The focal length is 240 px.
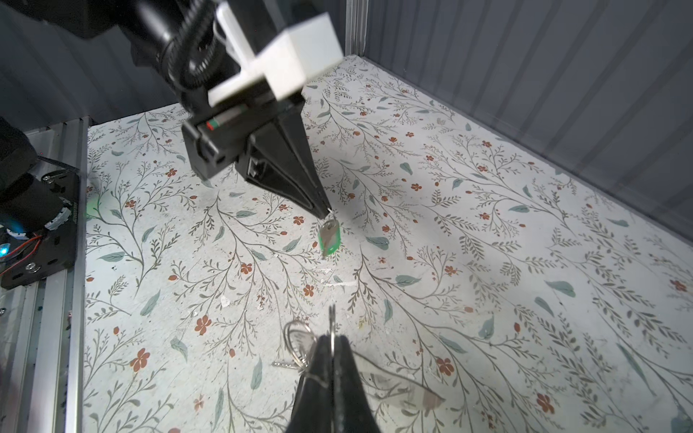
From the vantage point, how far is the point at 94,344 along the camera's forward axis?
263 mm

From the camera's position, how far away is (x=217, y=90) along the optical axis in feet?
0.538

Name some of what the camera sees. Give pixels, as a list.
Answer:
- green-tag key [329,238]

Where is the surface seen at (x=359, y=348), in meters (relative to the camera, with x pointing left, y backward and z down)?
(-0.027, -0.259, 0.137)

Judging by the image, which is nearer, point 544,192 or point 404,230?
point 404,230

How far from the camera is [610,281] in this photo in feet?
0.992

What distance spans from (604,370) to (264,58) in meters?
0.398

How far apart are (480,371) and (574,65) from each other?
0.466m

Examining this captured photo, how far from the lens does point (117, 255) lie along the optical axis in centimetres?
33.0

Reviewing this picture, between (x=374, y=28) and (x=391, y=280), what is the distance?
0.717 meters

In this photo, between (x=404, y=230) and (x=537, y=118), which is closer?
(x=404, y=230)

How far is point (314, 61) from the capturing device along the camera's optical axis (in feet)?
0.349

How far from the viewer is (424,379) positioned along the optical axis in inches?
9.54

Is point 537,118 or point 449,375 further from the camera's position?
point 537,118

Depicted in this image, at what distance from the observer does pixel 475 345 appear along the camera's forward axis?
26.0 cm

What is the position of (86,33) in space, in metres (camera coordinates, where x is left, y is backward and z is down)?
(0.167, -0.164, -0.113)

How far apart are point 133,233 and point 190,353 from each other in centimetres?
20.1

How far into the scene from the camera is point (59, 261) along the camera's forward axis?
0.315m
